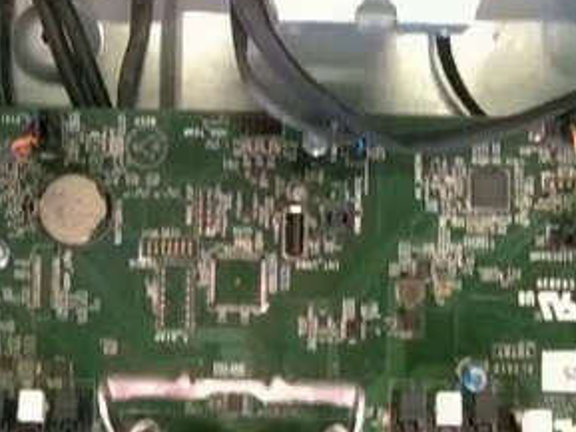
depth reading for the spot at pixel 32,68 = 25 cm.
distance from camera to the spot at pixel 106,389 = 24 cm.
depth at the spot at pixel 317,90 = 19 cm.
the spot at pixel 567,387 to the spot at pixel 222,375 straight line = 10 cm.
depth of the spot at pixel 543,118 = 23 cm.
